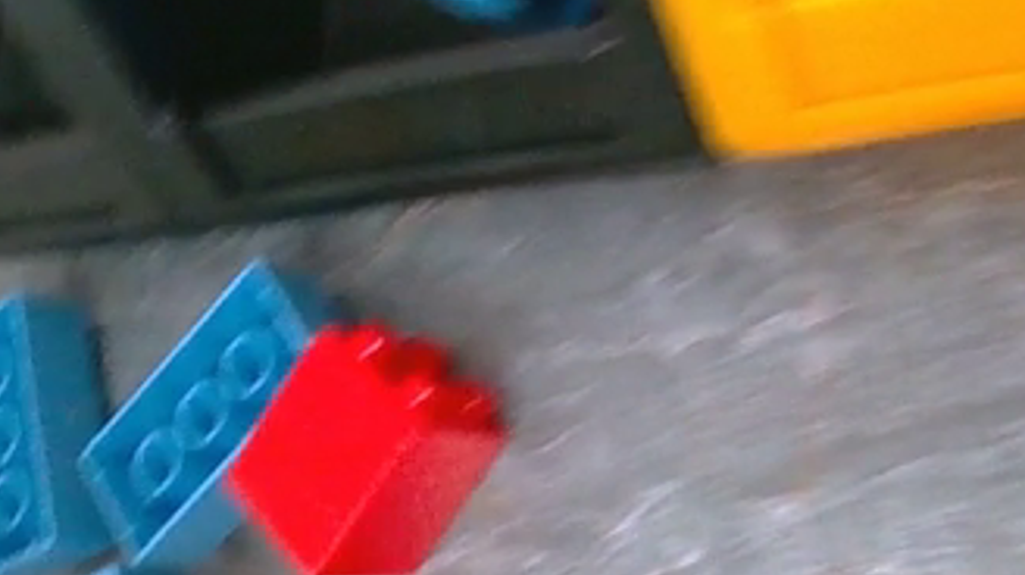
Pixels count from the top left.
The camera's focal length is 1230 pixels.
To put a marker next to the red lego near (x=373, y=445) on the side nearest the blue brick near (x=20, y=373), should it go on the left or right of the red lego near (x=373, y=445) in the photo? left
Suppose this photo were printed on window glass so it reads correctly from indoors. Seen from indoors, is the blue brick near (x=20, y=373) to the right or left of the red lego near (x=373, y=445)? left
